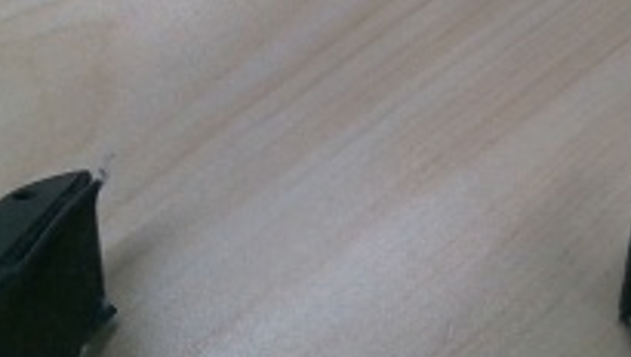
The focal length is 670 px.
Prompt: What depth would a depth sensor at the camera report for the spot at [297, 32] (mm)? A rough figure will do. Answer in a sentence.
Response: That's 133 millimetres.

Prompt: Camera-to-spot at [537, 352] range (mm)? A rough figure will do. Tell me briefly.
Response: 106 millimetres.

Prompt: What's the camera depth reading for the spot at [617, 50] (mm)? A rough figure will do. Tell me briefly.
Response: 133 millimetres, roughly.

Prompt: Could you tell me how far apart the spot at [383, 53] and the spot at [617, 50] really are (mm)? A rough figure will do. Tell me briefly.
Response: Best guess: 46 millimetres.

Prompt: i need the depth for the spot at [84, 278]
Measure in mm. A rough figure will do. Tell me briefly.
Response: 85 millimetres from the camera.

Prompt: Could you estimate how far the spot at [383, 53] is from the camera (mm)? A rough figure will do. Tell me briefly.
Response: Around 132 millimetres.

